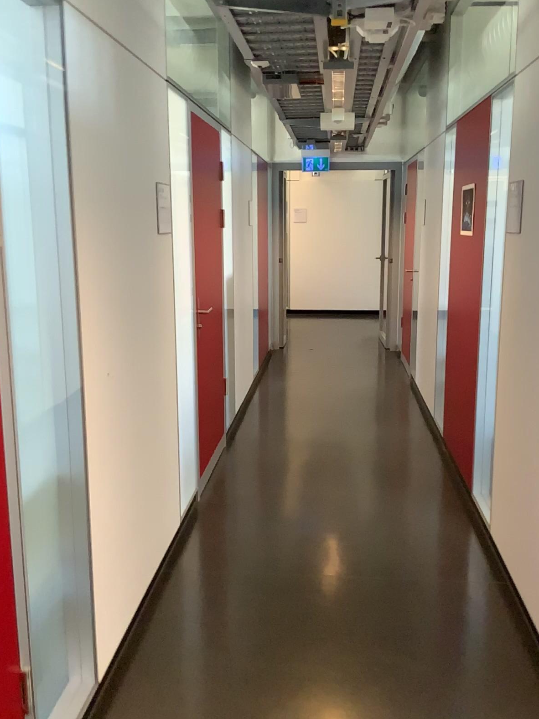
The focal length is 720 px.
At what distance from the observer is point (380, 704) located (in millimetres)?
2379

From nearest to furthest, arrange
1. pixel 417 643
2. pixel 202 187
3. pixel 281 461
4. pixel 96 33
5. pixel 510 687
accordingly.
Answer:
pixel 96 33 < pixel 510 687 < pixel 417 643 < pixel 202 187 < pixel 281 461

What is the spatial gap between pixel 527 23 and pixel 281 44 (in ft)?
3.52

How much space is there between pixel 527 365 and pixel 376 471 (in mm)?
1897

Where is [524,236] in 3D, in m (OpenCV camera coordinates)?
(1.01, -0.49, 2.84)

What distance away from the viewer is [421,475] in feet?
14.7

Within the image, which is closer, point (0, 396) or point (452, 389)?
point (0, 396)

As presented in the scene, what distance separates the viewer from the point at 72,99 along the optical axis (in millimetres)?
2088

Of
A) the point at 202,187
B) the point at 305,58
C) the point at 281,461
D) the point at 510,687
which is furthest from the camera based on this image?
the point at 281,461

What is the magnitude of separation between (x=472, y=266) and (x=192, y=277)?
157 centimetres

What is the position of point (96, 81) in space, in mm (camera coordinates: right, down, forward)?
(-530, -851, 2219)

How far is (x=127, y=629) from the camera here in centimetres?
279

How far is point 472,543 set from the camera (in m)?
3.53

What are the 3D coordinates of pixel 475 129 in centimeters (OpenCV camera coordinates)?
(113, -126, 392)

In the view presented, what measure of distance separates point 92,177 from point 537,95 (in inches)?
63.8

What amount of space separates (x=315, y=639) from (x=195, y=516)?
4.10ft

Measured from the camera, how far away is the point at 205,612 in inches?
116

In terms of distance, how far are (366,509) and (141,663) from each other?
5.59 ft

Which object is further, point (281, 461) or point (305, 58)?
point (281, 461)

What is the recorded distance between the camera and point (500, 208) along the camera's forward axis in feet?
10.5

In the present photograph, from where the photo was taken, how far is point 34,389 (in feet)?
7.02

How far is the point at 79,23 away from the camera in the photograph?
2.08m
